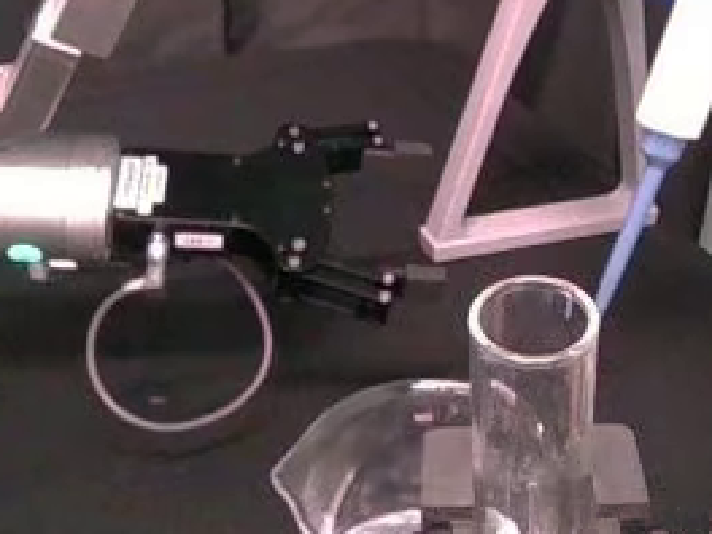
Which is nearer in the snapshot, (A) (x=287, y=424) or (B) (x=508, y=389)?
(B) (x=508, y=389)

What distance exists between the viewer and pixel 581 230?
694 millimetres

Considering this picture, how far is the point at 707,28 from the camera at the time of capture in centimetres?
42.1

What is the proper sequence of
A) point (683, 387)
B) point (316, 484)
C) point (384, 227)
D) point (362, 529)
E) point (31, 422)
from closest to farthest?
point (316, 484) → point (362, 529) → point (31, 422) → point (683, 387) → point (384, 227)

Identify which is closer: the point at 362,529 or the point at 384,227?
the point at 362,529

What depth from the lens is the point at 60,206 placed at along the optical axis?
1.524 feet

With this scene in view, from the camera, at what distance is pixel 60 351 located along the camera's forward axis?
0.57 m

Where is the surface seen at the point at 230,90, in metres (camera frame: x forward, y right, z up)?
(0.860, -0.101, 0.143)

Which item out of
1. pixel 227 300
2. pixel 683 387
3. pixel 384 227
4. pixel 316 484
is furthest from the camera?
pixel 384 227

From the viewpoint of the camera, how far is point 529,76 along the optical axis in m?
1.02

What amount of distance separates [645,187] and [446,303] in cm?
18.0

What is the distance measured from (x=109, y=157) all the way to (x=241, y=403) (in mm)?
128

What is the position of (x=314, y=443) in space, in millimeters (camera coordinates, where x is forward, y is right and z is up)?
(361, -13, -57)

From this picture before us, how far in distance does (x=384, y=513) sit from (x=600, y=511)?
10.31 inches

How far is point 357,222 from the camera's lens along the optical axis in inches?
27.27

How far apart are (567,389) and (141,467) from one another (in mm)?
398

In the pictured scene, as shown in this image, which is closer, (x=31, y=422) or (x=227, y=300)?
(x=31, y=422)

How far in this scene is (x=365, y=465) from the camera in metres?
0.38

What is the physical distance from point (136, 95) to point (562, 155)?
1.106 ft

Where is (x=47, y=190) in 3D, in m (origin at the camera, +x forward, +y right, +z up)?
(0.463, -0.130, 0.034)

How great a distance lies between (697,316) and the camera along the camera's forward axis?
62.2 centimetres

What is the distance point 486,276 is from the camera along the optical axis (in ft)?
2.13
